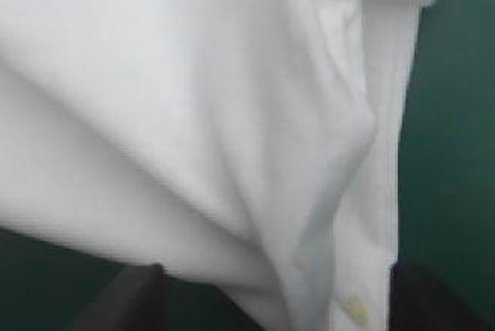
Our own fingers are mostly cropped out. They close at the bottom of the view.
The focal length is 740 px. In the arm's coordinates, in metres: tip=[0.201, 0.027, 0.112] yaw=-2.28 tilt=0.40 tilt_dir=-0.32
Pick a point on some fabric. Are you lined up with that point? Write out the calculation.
Fabric: at (106, 27)
Spot straight below the gripper: (276, 308)
Gap right in the image ~ -0.041 m
Gap up in the image ~ 0.053 m
Image right, in the arm's axes = (cos(yaw), sin(yaw)) = (cos(-2.28), sin(-2.28)) = (-0.651, -0.759)
Image up, in the arm's axes = (-sin(yaw), cos(yaw)) = (0.759, -0.651)
Move = gap right * image right + gap up * image up = -0.041 * (-0.651, -0.759) + 0.053 * (0.759, -0.651) = (0.067, -0.003) m
Goal = tip + move = (0.201, 0.027) + (0.067, -0.003) = (0.268, 0.024) m
Distance to move = sqrt(0.067**2 + (-0.003)**2) = 0.067 m
Lined up (within 0.02 m)? 0.067 >= 0.02, so no
